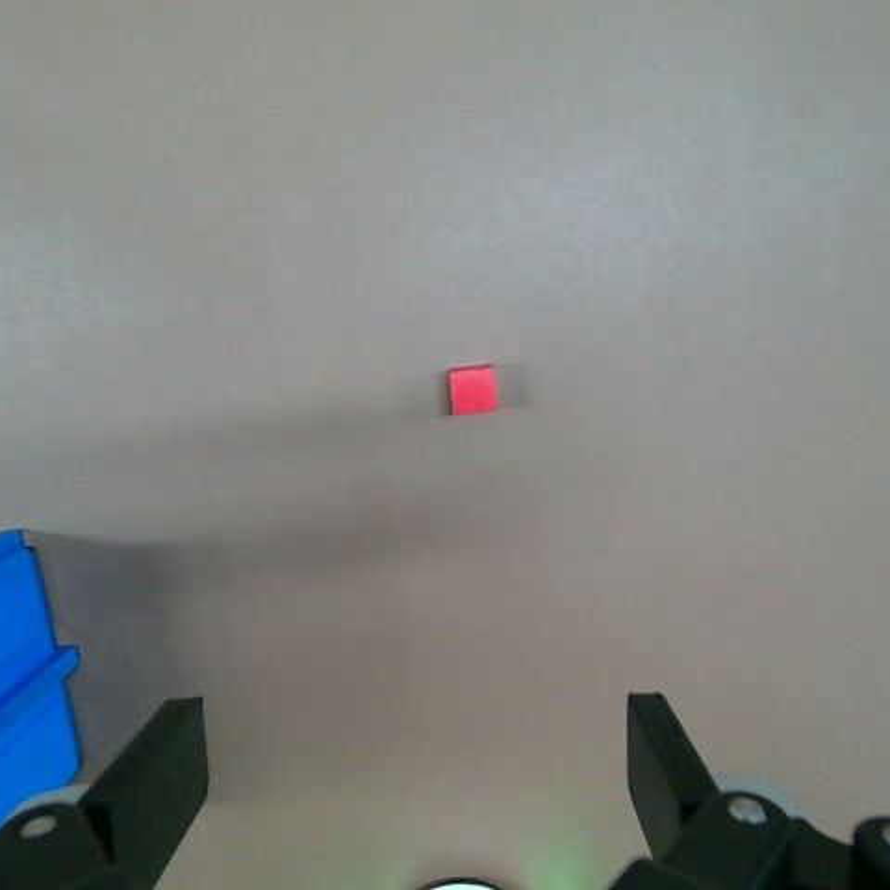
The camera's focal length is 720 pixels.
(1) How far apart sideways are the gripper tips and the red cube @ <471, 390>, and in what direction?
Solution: 2.1 cm to the right
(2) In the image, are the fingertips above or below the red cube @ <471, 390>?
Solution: below
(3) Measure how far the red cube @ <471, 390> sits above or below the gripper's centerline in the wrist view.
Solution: 5.8 cm up
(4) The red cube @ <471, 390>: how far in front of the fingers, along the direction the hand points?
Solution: 41.2 cm
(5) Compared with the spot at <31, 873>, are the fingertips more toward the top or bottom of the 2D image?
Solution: top
